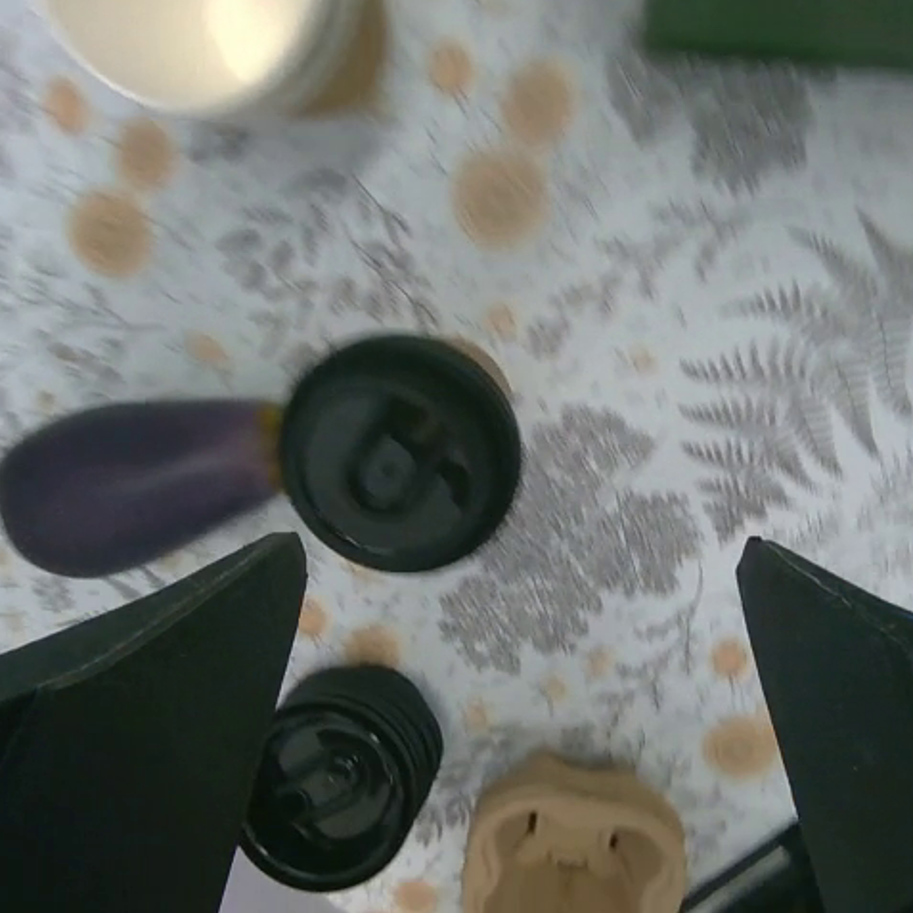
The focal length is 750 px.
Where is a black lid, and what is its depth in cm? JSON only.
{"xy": [400, 446], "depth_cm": 25.3}
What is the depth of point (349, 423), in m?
0.250
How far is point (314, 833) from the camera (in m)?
0.360
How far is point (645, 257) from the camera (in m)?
0.325
